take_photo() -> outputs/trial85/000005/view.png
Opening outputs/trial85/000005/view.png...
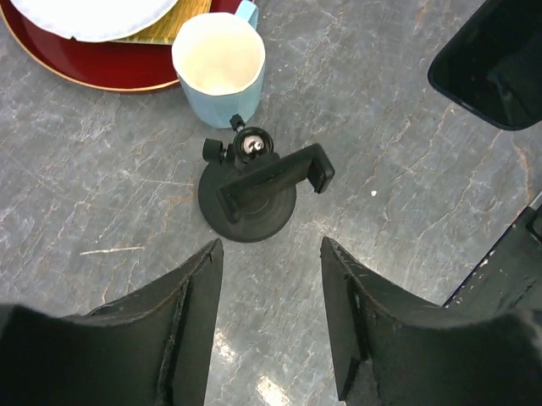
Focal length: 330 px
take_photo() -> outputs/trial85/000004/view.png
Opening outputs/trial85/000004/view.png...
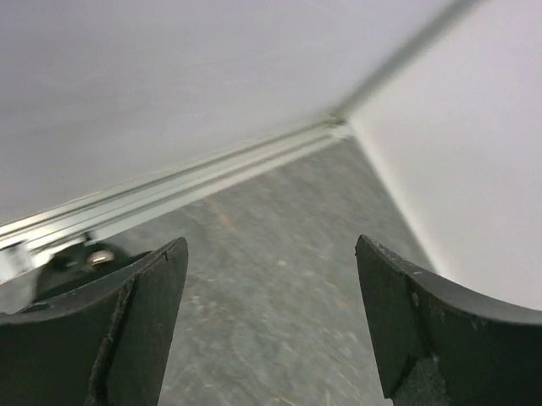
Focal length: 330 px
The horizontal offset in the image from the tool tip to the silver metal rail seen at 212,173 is 10 cm to the left.
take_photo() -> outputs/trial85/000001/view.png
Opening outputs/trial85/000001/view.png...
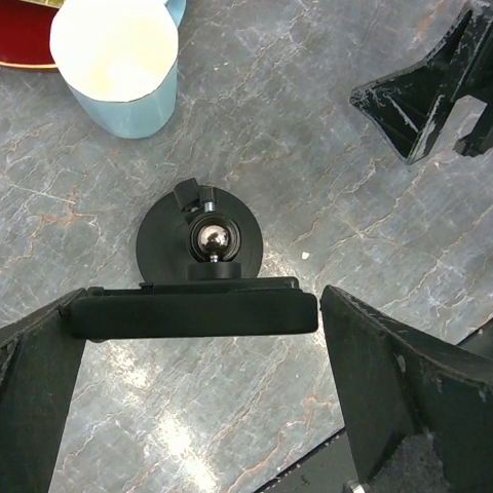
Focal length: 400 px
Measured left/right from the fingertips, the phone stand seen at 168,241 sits 3 cm to the left.
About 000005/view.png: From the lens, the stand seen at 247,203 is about 21 cm away.
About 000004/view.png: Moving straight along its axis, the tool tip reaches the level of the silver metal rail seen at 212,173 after 30 cm.
